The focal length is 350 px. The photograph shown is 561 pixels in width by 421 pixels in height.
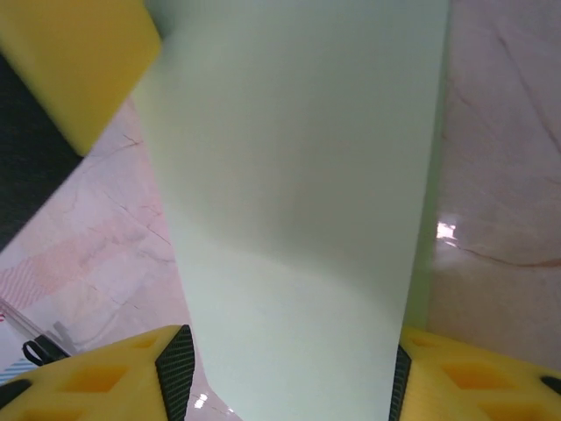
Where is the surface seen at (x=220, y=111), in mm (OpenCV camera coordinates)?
(-15, -28, 95)

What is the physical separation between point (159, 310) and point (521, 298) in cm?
16.4

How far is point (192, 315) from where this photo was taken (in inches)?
6.41

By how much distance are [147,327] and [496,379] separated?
19.0 centimetres

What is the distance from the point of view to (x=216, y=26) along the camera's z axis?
83 mm

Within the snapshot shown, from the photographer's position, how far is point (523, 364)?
0.07 m

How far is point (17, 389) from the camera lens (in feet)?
0.20

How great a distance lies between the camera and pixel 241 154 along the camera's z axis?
9.7 cm

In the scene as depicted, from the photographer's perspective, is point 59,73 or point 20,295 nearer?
point 59,73

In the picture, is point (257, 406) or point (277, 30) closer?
point (277, 30)

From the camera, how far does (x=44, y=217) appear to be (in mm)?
227

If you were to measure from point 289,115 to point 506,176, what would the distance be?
0.153 feet

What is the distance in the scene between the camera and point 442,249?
0.248ft

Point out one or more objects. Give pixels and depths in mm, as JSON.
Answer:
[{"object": "paper", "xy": [298, 175], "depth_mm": 89}]

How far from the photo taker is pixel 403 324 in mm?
91

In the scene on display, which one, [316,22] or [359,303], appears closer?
[316,22]

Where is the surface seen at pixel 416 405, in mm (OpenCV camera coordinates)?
(27, 37, 65)

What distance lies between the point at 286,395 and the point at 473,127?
0.422ft
